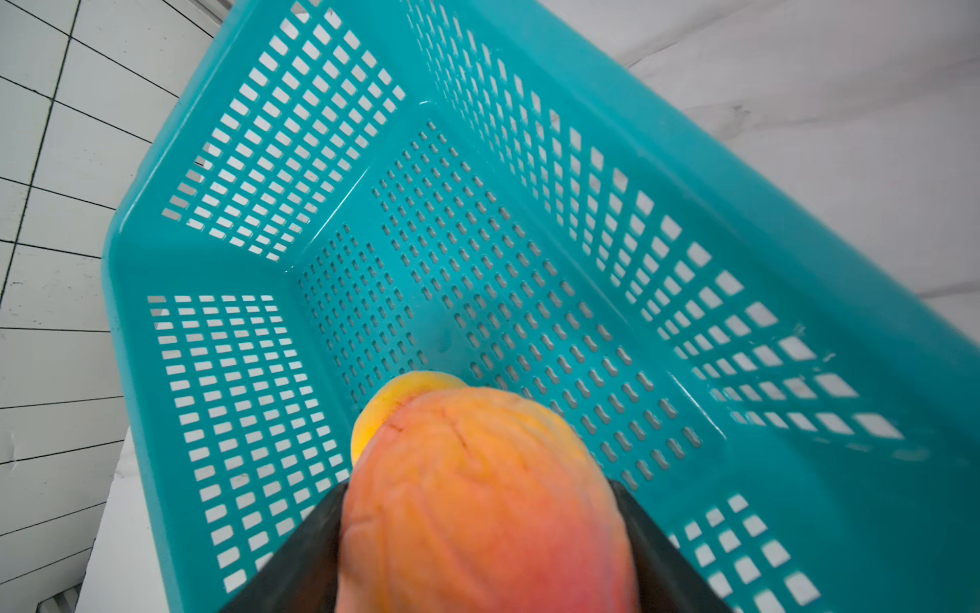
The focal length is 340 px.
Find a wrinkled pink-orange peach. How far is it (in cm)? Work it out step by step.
Location: (474, 475)
Edges: (345, 500), (614, 500)
Span in pixels = 614 − 345 = 269 px
Physical span ≈ 5.5 cm
Distance from the camera = focal length × physical span / span in pixels = 340 × 5.5 / 269 = 7.0 cm
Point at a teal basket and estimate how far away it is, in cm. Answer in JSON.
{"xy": [416, 190], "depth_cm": 24.9}
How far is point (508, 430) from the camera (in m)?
0.072
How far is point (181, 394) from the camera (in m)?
0.199
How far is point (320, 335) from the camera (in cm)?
27.1
